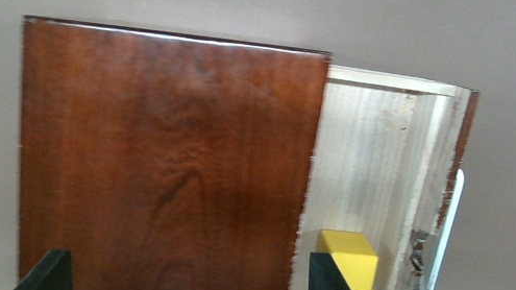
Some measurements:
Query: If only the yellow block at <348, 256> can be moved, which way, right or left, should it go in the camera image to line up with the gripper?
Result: Left
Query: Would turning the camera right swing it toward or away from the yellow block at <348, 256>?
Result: Toward
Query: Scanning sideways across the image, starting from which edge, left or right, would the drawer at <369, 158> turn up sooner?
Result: Right
